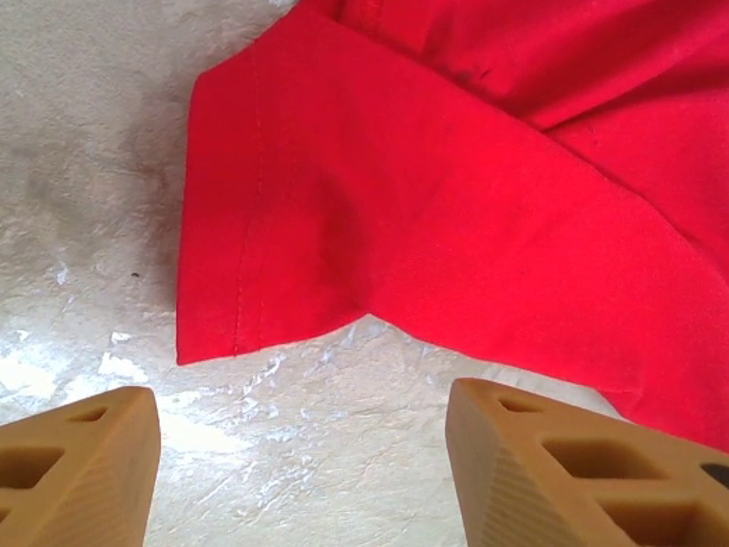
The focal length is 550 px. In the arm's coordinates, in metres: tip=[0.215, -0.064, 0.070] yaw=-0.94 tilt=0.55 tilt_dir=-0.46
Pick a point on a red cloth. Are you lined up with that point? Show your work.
Red cloth: at (482, 147)
Going straight down, the gripper lands at: (204, 310)
Error right in the image ≈ 0.080 m
Error up in the image ≈ 0.038 m
Image right, in the arm's axes = (cos(yaw), sin(yaw)) = (cos(-0.94), sin(-0.94)) = (0.590, -0.808)
Image up, in the arm's axes = (-sin(yaw), cos(yaw)) = (0.808, 0.590)
Move = error right · image right + error up · image up = 0.080 · (0.590, -0.808) + 0.038 · (0.808, 0.590) = (0.078, -0.042) m
Goal = tip + move = (0.215, -0.064) + (0.078, -0.042) = (0.293, -0.106) m
Distance to move = √(0.078² + (-0.042)²) = 0.089 m
Lined up (within 0.02 m)? 0.089 ≥ 0.02, so no
